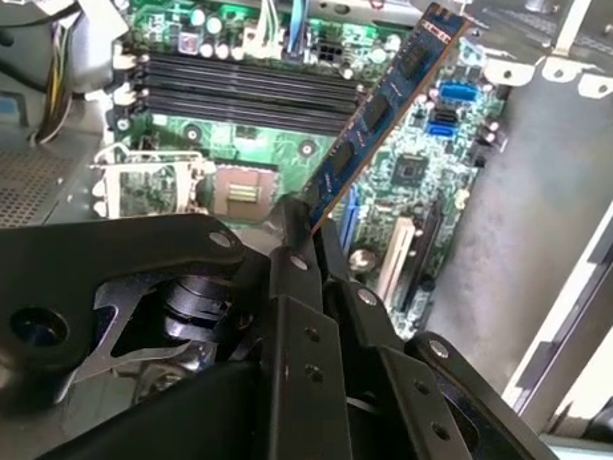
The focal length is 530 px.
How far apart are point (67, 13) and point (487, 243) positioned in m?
0.282

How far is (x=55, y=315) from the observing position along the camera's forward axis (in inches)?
2.79

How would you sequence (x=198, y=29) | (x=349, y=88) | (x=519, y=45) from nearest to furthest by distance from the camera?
(x=519, y=45) < (x=198, y=29) < (x=349, y=88)

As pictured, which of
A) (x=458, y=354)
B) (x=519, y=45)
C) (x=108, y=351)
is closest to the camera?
(x=108, y=351)

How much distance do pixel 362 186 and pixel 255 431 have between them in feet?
0.993

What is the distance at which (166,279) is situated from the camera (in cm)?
10.0

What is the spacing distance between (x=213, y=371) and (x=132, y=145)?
0.916 feet

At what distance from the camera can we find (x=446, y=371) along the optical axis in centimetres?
11.0

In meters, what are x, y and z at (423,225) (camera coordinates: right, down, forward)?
(0.084, -0.003, 0.383)

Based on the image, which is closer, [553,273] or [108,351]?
[108,351]

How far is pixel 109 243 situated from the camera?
9.0 cm

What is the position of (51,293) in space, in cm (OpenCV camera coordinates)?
(-3.7, 0.9, 7.3)

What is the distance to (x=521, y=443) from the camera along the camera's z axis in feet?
0.313

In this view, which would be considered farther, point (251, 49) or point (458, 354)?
point (251, 49)

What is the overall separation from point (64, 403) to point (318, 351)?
40 millimetres

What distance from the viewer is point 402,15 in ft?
1.040

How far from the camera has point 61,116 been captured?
0.316 m

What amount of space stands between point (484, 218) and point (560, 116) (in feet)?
0.290

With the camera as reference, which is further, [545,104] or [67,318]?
[545,104]

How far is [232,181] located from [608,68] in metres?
0.226

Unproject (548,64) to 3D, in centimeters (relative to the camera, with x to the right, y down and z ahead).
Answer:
(8.4, -5.7, 18.8)

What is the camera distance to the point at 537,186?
0.996ft

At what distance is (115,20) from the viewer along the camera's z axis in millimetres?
270
